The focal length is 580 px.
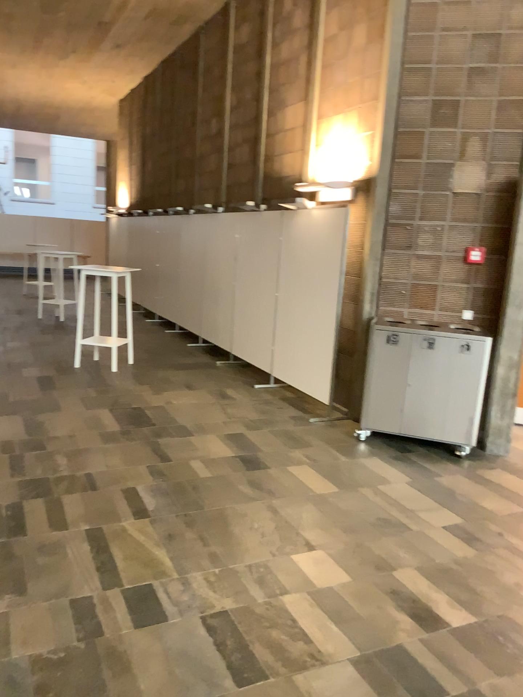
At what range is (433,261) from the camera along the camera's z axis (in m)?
4.98

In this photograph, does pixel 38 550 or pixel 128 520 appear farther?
pixel 128 520

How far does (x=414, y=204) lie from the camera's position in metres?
4.98

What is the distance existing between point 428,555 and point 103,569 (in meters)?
1.67

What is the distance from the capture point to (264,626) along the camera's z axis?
242cm

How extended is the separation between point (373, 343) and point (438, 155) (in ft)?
5.59

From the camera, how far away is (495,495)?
3.88m

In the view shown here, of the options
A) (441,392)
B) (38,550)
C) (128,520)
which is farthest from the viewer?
(441,392)

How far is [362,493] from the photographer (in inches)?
150

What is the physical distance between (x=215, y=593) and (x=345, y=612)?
59 cm

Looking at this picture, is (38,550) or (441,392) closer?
(38,550)

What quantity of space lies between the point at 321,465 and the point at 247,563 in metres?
1.45

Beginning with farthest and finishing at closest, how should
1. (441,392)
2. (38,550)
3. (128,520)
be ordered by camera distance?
(441,392)
(128,520)
(38,550)

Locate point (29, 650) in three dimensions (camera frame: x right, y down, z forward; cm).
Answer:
(-88, 118, 219)

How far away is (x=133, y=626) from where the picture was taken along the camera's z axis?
2367mm

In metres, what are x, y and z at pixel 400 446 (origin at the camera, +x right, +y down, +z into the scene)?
(1.14, 0.86, 4.71)

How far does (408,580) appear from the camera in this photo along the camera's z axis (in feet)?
9.31

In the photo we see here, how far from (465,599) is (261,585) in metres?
0.96

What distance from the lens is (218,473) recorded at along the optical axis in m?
3.94

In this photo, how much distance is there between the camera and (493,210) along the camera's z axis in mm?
4809

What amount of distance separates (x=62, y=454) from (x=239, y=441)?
133 centimetres

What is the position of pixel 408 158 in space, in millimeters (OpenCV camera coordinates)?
(1271, -1570, 4957)
